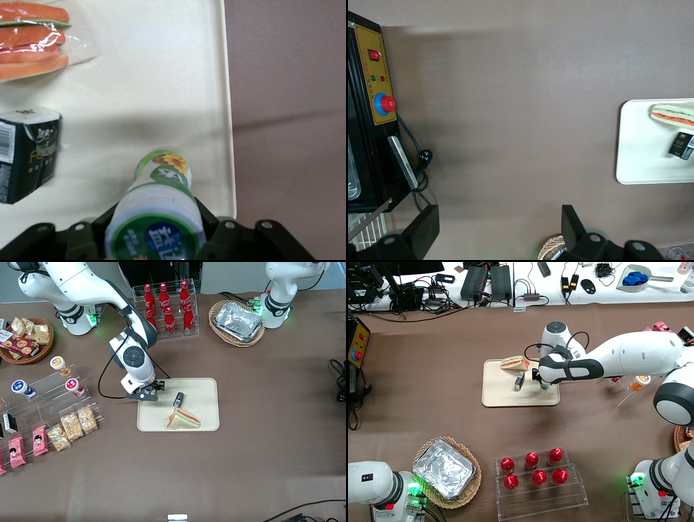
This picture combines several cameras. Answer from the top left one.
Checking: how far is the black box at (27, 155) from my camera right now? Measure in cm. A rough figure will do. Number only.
17

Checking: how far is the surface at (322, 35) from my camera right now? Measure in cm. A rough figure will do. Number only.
19

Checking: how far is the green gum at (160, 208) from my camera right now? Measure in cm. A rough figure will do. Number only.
10

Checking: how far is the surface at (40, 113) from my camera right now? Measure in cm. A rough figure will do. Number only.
19

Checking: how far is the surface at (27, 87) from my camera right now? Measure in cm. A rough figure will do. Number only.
20

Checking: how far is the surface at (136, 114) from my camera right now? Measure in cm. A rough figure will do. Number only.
21

